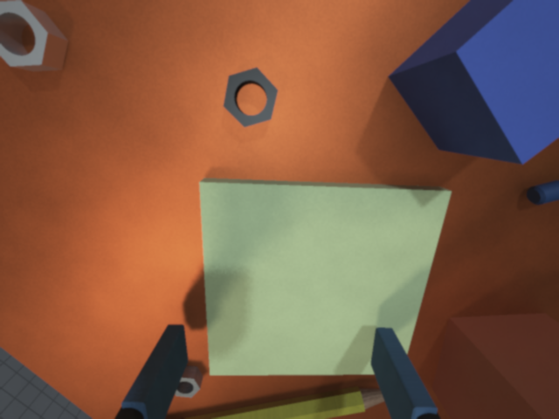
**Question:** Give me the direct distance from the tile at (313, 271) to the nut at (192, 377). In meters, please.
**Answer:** Approx. 0.081 m

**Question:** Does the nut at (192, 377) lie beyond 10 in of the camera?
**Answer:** Nope

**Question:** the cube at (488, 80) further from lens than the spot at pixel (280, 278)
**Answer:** Nope

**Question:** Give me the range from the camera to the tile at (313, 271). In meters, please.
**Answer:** Approx. 0.107 m

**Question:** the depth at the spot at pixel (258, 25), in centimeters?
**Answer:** Approx. 8.4 cm

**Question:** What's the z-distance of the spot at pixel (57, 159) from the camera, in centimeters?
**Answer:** Approx. 9.5 cm

